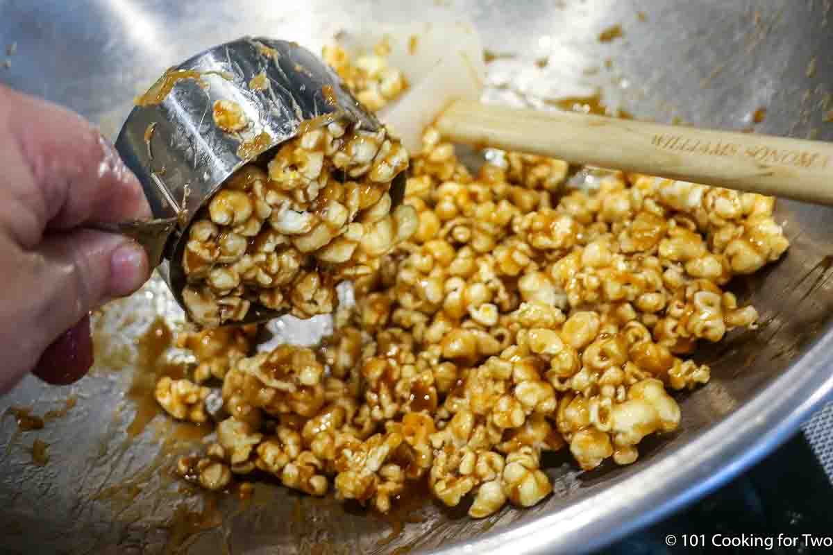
**Question:** will need to grip the metal measuring cup, how wide is it
A rough figure will do. Answer in a sentence.
**Answer:** For the metal measuring cup, the width is 8 cm.

